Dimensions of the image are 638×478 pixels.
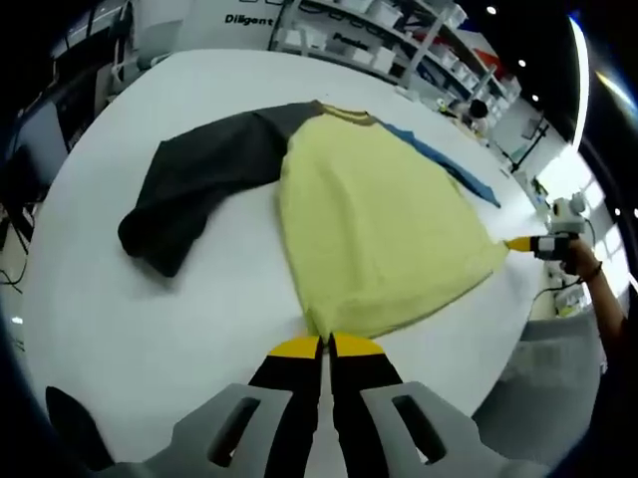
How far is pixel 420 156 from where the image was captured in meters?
0.35

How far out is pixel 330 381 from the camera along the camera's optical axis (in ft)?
0.37

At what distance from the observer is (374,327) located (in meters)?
0.14

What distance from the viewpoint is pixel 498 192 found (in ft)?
1.78

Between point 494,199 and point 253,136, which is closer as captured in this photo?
point 253,136

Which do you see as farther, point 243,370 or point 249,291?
point 249,291

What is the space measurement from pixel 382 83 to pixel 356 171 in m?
0.98

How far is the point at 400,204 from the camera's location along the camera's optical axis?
238mm

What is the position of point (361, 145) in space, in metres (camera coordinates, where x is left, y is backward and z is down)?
(-0.056, -0.284, -0.135)

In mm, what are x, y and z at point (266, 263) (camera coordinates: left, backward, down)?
(41, -149, 18)

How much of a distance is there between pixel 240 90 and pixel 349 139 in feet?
0.76

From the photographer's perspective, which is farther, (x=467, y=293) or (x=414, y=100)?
(x=414, y=100)

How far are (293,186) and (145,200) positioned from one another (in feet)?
0.42

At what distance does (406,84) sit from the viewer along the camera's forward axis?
73.74 inches

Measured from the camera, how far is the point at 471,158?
1.984 ft

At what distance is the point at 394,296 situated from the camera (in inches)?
6.31

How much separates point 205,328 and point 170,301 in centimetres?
3.0

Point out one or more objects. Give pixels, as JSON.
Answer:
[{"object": "round white table", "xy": [119, 320]}]
